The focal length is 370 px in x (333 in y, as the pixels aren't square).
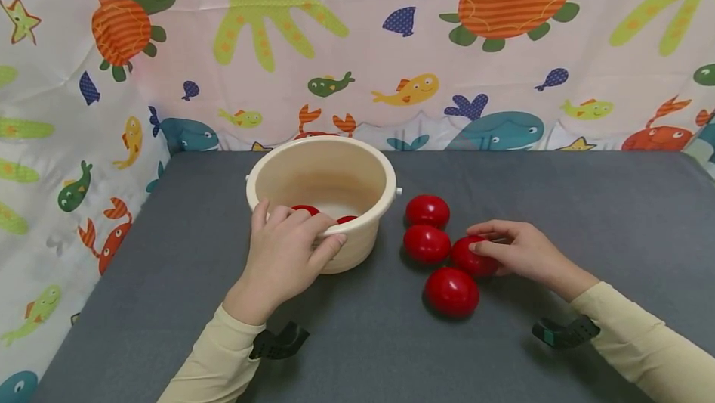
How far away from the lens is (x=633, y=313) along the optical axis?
0.389m

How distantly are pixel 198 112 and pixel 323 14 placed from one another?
1.083 feet

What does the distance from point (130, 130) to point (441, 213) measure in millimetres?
539

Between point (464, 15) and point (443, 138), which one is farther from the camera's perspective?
point (443, 138)

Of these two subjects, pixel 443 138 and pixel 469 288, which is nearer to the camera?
pixel 469 288

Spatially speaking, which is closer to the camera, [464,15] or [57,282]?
[57,282]

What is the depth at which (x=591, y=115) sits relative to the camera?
67.4 cm

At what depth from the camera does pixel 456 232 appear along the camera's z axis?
0.587 metres

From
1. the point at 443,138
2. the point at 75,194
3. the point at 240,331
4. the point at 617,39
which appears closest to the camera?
the point at 240,331

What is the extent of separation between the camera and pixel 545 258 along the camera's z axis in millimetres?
447

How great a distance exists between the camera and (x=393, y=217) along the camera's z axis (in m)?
0.627

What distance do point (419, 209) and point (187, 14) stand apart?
0.501 m

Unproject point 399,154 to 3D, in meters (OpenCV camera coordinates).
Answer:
(0.085, -0.106, 0.753)

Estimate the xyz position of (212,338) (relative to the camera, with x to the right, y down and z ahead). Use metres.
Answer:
(-0.140, 0.147, 0.350)

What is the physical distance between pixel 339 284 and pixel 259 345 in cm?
18.6

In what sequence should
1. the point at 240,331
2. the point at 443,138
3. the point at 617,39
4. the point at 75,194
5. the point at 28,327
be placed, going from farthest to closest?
1. the point at 443,138
2. the point at 617,39
3. the point at 75,194
4. the point at 28,327
5. the point at 240,331

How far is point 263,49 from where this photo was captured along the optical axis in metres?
0.590

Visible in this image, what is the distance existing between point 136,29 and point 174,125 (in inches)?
8.55

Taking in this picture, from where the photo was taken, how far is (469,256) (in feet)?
1.733

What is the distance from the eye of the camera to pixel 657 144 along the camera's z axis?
725 mm

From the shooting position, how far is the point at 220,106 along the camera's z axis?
0.678 meters

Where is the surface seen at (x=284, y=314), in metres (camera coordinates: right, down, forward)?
(-0.101, 0.174, 0.507)

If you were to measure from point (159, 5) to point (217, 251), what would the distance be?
44.5 cm
